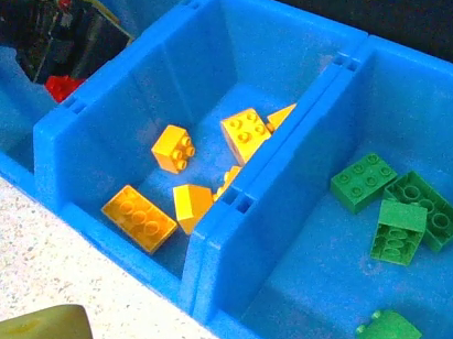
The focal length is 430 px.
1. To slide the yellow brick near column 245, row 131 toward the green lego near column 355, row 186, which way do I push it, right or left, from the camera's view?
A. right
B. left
A. right
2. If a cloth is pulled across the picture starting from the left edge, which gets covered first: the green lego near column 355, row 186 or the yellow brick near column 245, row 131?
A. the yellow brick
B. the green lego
A. the yellow brick
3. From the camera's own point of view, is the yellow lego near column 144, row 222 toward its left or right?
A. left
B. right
A. left
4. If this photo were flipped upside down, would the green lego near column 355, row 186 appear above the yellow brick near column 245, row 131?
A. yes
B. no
A. yes
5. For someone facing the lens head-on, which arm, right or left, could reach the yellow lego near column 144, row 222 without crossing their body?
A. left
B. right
B. right
